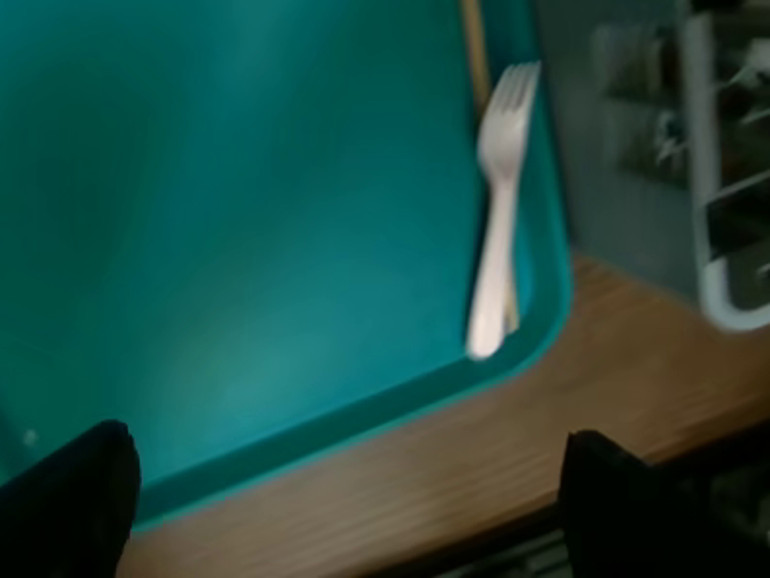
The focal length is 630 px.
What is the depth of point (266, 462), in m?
0.331
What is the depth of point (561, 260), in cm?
32.8
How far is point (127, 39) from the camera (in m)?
0.258
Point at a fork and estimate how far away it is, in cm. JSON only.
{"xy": [507, 119], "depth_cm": 29.3}
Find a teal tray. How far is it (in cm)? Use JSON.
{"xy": [101, 86], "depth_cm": 26.1}
